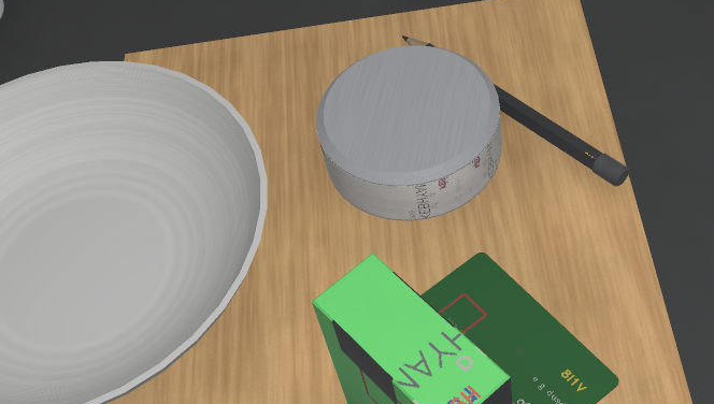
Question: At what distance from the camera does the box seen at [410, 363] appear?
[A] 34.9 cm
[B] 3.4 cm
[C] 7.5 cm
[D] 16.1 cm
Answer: [A]

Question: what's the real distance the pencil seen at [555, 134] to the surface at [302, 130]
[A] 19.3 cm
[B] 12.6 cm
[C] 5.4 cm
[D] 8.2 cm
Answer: [B]

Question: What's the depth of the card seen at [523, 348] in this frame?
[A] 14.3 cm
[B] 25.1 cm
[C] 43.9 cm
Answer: [C]

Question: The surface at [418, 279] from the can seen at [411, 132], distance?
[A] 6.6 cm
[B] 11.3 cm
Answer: [A]

